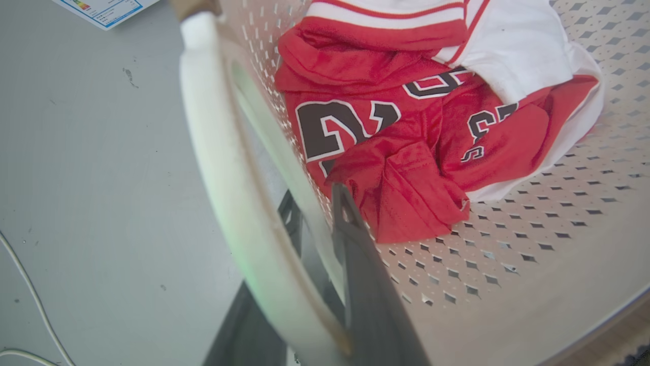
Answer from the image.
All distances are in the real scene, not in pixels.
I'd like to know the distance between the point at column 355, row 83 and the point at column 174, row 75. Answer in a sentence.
Measured in 3D, the distance from the point at column 355, row 83 to the point at column 174, row 75 is 0.387m.
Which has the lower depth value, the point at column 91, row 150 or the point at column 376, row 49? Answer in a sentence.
Of the point at column 376, row 49 and the point at column 91, row 150, the one nearer the lens is the point at column 376, row 49.
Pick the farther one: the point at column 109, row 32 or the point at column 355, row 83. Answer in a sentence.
Depth comparison of the point at column 109, row 32 and the point at column 355, row 83: the farther is the point at column 109, row 32.
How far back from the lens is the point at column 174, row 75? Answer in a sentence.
Measured from the camera, the point at column 174, row 75 is 0.433m away.
